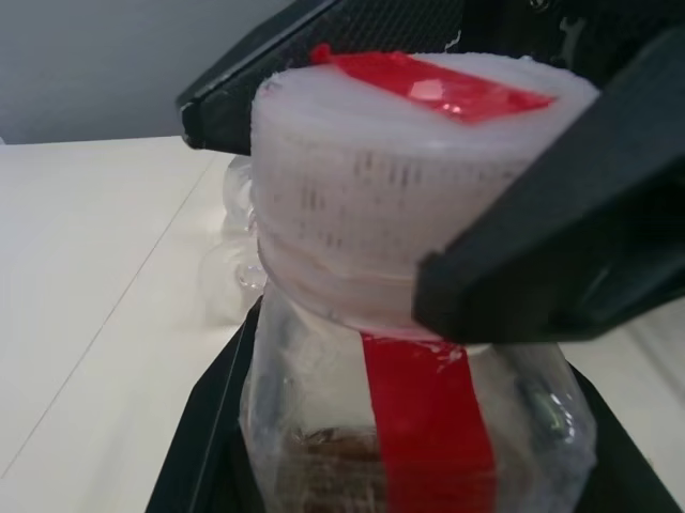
Say which is more distant from the camera: the point at 172,331 or the point at 385,162. Answer in JSON.
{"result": "point at 172,331"}

Tell me how far into the scene the point at 459,300 sits, measured from the camera. I need it in inches. Answer in JSON.
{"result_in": 2.2}

Next: the point at 252,475 or the point at 84,341, which is closer to the camera? Answer in JSON.
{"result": "point at 252,475"}

Estimate the camera's range to the point at 234,412. I need it in inches. Answer in JSON.
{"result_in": 2.5}

Measure the point at 252,475 to the point at 234,412, straight line. I need it in inches. Answer in JSON.
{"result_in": 0.4}

